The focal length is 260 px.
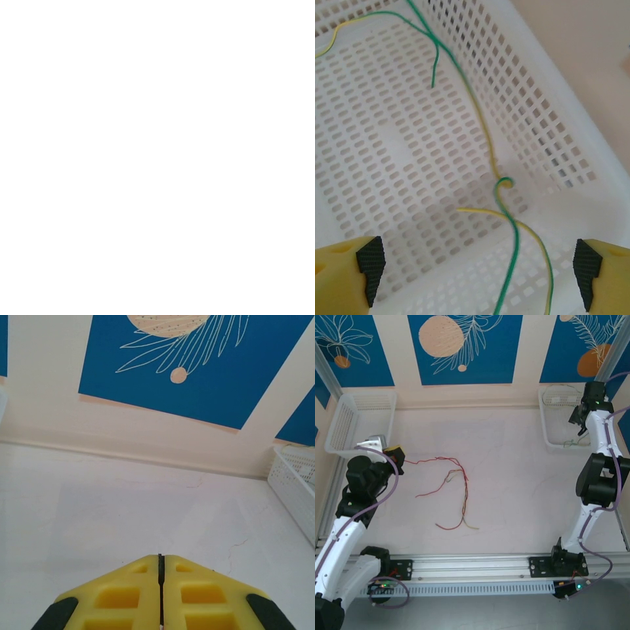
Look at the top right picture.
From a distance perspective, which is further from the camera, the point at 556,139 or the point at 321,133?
the point at 321,133

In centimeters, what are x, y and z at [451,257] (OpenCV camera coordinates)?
(-2.1, 9.6, 24.9)

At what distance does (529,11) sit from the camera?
0.742ft

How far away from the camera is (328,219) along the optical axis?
0.25m

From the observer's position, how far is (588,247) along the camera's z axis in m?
0.08

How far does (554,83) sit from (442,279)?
0.20m

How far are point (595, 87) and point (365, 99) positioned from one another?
0.737 feet

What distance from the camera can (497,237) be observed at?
0.26 meters

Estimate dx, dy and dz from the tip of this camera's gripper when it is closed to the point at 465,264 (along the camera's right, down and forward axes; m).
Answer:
(-0.009, 0.069, 0.151)

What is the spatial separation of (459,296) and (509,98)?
17.1 centimetres

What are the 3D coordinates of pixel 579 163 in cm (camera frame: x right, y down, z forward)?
(8.0, 0.5, 19.1)

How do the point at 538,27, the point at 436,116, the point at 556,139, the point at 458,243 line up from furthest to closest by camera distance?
the point at 436,116, the point at 458,243, the point at 538,27, the point at 556,139

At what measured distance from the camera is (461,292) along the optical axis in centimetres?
20.2

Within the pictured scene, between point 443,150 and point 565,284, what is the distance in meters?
0.17

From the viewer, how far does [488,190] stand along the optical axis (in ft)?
0.86

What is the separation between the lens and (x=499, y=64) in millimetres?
224

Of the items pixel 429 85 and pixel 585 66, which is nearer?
pixel 585 66

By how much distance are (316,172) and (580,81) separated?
26.5cm

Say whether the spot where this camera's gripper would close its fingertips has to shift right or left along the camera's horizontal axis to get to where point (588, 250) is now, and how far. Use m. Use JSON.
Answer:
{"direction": "right", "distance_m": 0.035}

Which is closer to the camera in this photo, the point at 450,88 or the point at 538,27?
the point at 538,27

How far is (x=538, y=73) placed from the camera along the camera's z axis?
0.616ft

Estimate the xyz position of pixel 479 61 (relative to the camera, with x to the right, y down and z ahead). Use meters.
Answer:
(0.007, -0.094, 0.252)

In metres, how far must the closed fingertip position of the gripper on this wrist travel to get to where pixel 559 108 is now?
0.13

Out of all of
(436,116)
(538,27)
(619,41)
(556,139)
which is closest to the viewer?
(619,41)

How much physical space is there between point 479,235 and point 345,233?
130 millimetres

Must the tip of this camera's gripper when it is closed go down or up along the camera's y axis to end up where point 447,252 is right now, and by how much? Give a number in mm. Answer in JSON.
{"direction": "down", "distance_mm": 58}

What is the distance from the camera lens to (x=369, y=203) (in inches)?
10.09
